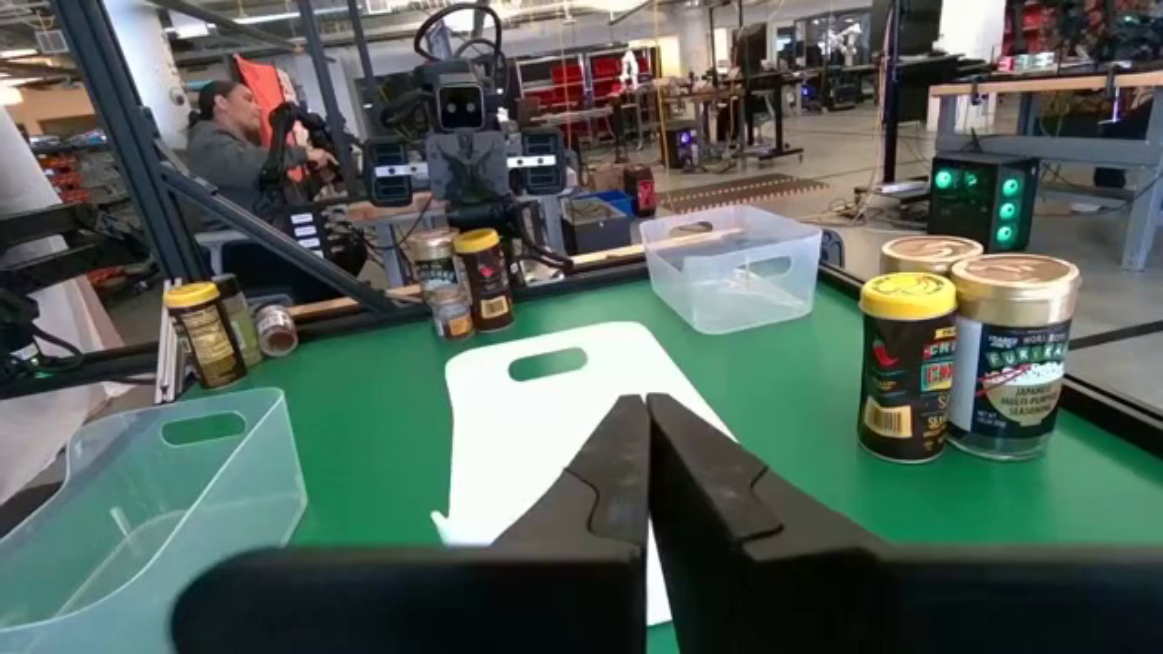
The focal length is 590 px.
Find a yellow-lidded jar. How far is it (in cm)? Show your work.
Location: (907, 364)
Endpoints: (906, 462), (909, 273)
Size in pixels = sqrt((909 - 906)**2 + (462 - 273)**2) = 189 px
Actual size ~ 11.5 cm
Depth = focal length * actual size / size in pixels = 590 * 11.5 / 189 = 35.9 cm
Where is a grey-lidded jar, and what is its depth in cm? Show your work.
Location: (1009, 355)
Endpoints: (1014, 255), (1014, 460)
Size in pixels = 460 - 255 = 205 px
Actual size ~ 12.1 cm
Depth = focal length * actual size / size in pixels = 590 * 12.1 / 205 = 34.8 cm
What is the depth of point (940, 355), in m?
0.336
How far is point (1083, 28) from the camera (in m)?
2.736
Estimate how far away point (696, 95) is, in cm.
496.2
